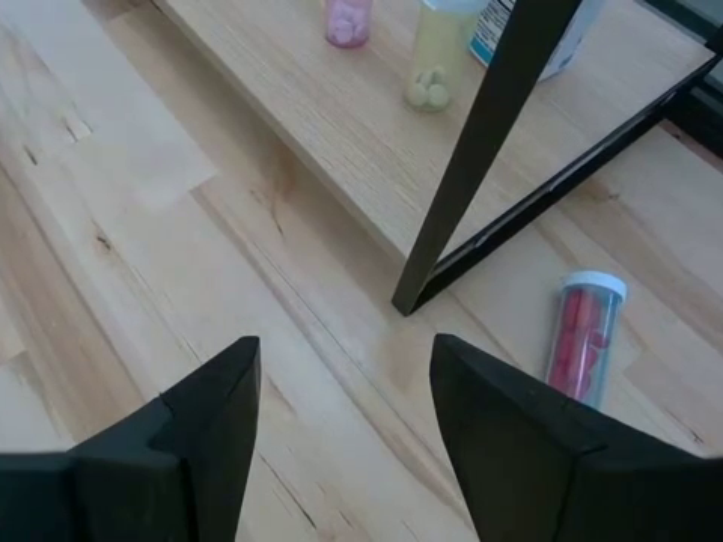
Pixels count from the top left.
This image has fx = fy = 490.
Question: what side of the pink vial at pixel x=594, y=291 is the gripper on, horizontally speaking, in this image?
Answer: Left.

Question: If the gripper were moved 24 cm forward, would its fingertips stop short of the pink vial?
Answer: No.

